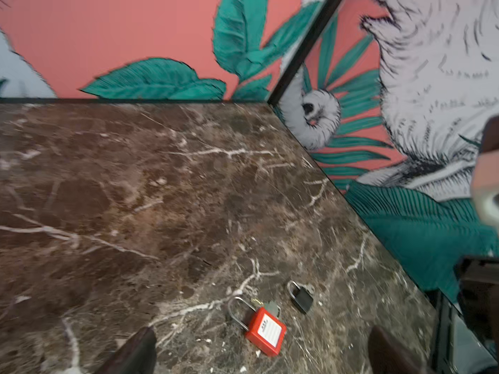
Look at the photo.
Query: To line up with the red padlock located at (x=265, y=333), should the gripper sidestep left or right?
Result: right
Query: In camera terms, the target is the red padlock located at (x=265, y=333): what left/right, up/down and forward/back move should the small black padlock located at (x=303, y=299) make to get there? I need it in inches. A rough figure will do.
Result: 2 inches to the left, then 0 inches down, then 3 inches back
